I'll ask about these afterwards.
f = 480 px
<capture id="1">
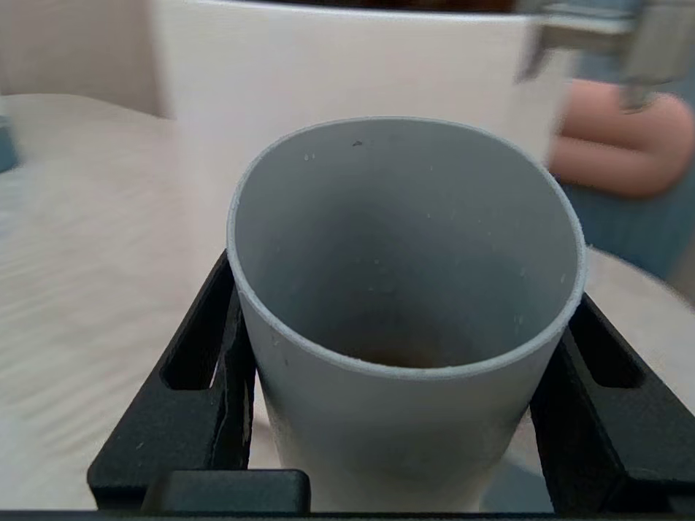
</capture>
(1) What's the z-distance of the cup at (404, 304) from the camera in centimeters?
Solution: I'd say 15.6 centimeters.
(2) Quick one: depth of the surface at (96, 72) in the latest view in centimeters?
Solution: Around 108.7 centimeters.
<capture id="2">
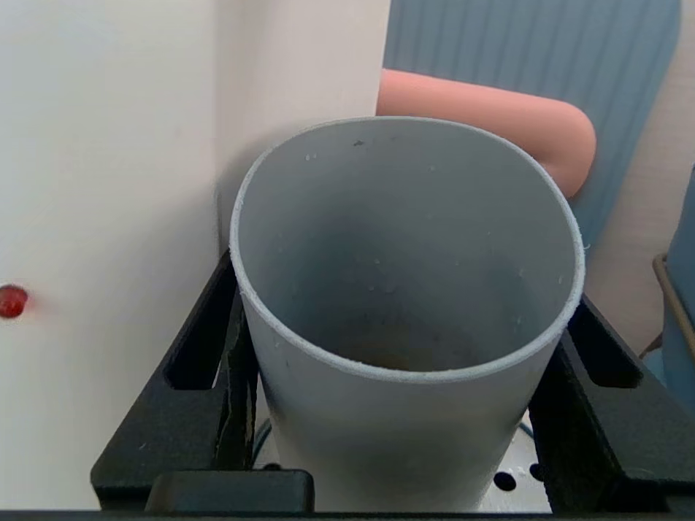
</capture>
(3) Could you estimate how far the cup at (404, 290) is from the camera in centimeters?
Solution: Approximately 15.1 centimeters.
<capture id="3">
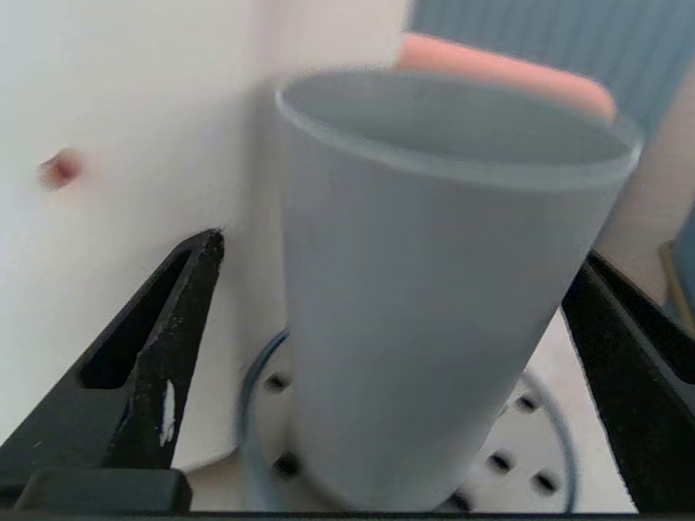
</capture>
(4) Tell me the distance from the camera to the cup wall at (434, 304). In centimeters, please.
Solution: Approximately 9.5 centimeters.
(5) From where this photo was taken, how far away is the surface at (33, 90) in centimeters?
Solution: About 9.9 centimeters.
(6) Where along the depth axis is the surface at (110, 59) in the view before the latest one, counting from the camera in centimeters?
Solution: I'd estimate 8.8 centimeters.
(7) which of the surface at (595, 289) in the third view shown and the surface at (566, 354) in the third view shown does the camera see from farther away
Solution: That would be the surface at (566, 354) in the third view shown.
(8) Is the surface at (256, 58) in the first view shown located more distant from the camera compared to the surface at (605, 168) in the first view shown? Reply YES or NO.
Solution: NO
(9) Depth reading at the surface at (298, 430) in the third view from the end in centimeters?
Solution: Somewhere near 9.5 centimeters.
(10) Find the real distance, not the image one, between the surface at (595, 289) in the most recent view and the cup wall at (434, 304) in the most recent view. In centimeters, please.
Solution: I'd say 3.7 centimeters.
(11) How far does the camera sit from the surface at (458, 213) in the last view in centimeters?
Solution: Around 8.2 centimeters.
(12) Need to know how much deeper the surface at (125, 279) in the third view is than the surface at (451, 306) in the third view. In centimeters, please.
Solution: Just about 3.5 centimeters.
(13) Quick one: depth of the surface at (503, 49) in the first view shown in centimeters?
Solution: 18.2 centimeters.
